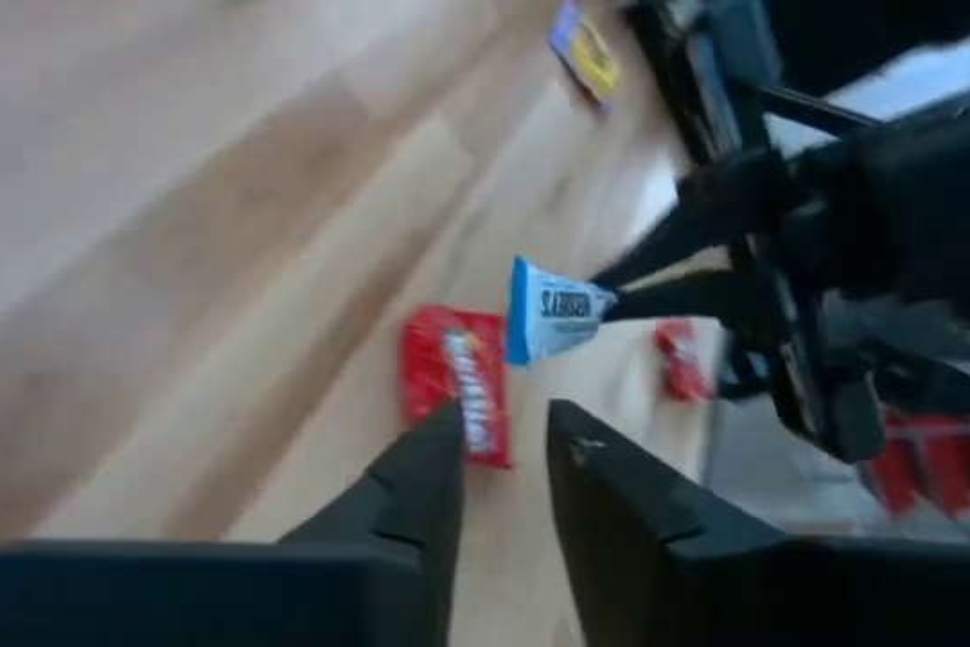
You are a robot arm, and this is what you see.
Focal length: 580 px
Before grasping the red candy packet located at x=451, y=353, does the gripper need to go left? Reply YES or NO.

YES

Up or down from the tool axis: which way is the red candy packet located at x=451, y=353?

down

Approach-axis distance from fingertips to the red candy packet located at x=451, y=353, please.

roughly 15 centimeters

